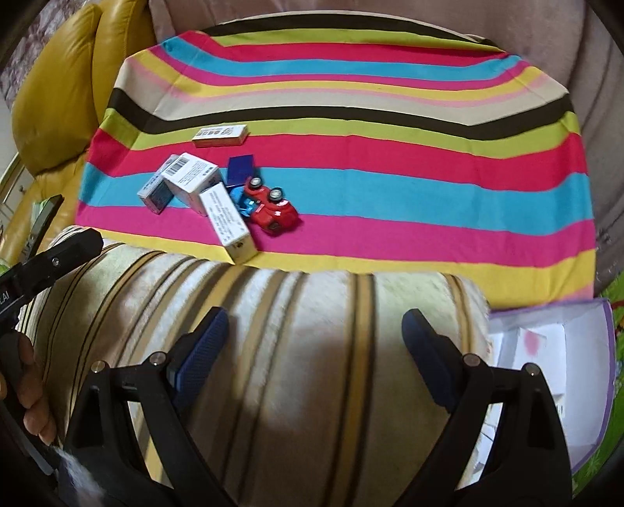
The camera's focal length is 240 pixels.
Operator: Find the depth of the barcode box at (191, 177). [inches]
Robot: 8.1
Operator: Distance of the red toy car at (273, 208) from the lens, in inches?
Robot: 7.6
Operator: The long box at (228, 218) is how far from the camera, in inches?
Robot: 7.3
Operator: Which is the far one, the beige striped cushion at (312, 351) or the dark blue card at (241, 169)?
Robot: dark blue card
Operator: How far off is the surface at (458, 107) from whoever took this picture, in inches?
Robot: 13.0
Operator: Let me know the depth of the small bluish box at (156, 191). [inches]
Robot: 8.7
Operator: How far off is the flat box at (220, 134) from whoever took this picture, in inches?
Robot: 11.1
